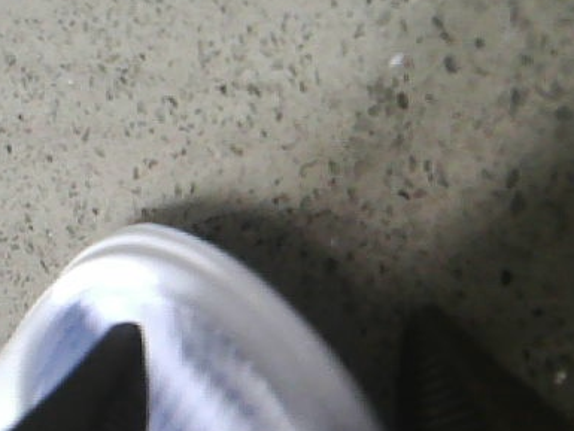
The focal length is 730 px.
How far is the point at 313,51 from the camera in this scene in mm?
138

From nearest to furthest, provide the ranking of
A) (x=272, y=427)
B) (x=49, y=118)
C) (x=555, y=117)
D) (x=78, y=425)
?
1. (x=78, y=425)
2. (x=555, y=117)
3. (x=272, y=427)
4. (x=49, y=118)

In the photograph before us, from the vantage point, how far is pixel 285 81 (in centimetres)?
14.2

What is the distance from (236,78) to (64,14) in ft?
0.204

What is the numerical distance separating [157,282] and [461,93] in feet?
0.233

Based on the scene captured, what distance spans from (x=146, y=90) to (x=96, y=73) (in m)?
0.019

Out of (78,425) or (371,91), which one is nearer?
(78,425)

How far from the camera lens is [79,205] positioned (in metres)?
0.187

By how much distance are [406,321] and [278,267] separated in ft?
0.097

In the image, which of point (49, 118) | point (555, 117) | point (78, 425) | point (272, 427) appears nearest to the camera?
point (78, 425)

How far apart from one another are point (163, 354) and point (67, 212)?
0.059m

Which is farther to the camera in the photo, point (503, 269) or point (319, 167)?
point (319, 167)

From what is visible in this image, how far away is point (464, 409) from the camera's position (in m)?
0.094

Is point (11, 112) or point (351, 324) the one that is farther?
point (11, 112)

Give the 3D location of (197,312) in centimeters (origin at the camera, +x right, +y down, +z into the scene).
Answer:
(-1.7, 1.9, 14.4)

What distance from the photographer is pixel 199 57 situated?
0.513 ft

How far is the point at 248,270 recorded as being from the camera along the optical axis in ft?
0.487

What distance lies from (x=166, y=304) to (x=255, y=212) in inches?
1.02

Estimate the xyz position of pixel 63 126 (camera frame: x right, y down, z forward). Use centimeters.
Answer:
(-5.8, -2.3, 18.8)

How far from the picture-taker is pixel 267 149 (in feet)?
0.480

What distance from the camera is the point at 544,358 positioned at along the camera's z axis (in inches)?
4.56

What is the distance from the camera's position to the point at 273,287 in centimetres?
14.8

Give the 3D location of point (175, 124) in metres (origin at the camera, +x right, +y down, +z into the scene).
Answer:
(-0.025, -0.020, 0.162)
